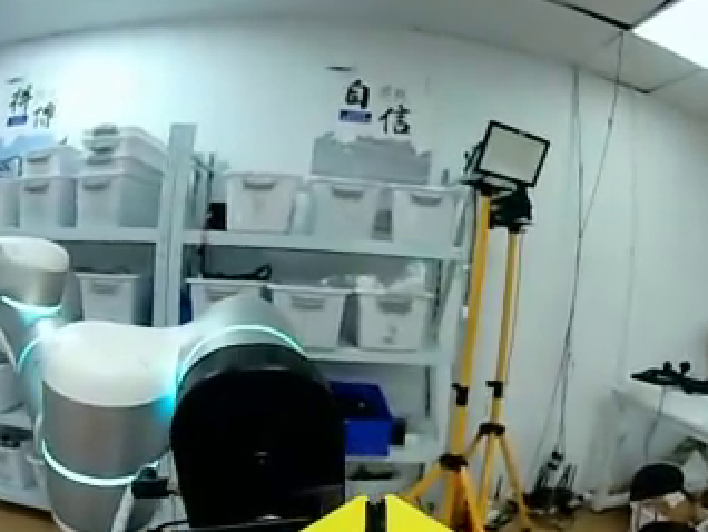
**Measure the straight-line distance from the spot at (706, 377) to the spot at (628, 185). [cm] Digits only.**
146.8

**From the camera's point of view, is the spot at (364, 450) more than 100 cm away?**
yep

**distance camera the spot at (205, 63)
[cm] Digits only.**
227.7

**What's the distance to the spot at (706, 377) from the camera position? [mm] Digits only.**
2527

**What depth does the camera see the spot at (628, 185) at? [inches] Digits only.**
98.0

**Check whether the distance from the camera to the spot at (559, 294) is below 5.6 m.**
yep

